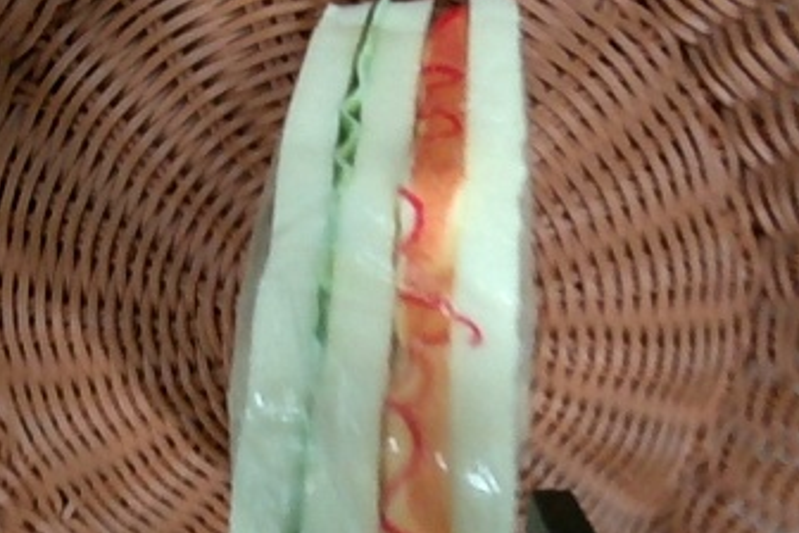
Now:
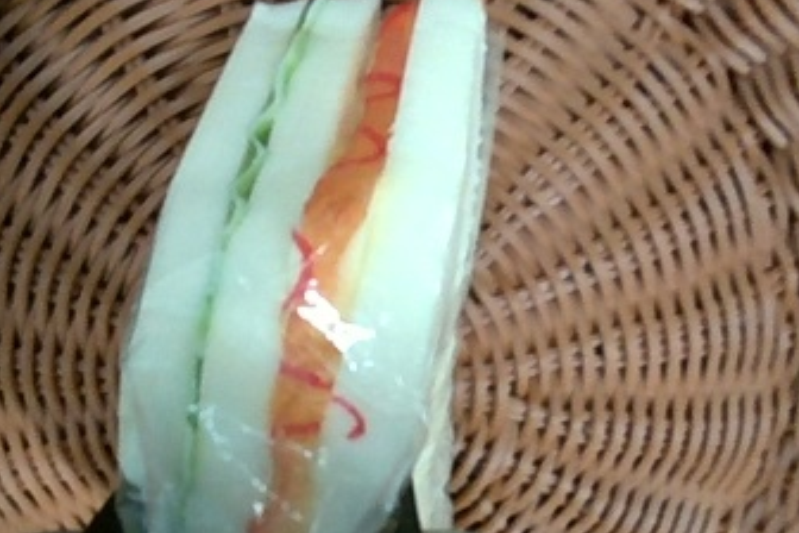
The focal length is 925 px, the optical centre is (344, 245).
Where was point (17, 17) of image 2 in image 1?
[76, 24]
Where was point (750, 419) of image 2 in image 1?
[715, 343]
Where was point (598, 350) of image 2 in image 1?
[578, 286]
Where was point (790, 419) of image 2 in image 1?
[752, 343]
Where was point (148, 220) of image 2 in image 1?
[192, 189]
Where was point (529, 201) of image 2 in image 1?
hidden
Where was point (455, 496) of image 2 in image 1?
hidden
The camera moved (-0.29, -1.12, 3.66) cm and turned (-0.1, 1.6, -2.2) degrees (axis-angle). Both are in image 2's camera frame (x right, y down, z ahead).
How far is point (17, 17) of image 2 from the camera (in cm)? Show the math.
Same point in image 1: (76, 24)
Lens distortion: small
Without the rotation = (76, 24) rotated by (0.1, -1.6, 2.2) degrees = (56, 10)
Disparity in x = 56 - 17 = 39 px
Pixels from centre = 56 - 344 = -288 px
Depth = (focal length * move right - pixels from centre * move ahead) / disparity = (925 * (-0.29) - (-288) * 3.66) / 39 = (-268.25 - (-1054.08)) / 39 = 785.83 / 39 = 20.1 cm
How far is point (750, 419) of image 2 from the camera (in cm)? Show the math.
Same point in image 1: (715, 343)
Lens distortion: small
Without the rotation = (715, 343) rotated by (0.1, -1.6, 2.2) degrees = (681, 354)
Disparity in x = 681 - 750 = -69 px
Pixels from centre = 681 - 344 = 337 px
Depth = (focal length * move right - pixels from centre * move ahead) / disparity = (925 * (-0.29) - 337 * 3.66) / (-69) = (-268.25 - 1233.42) / (-69) = -1501.67 / (-69) = 21.8 cm
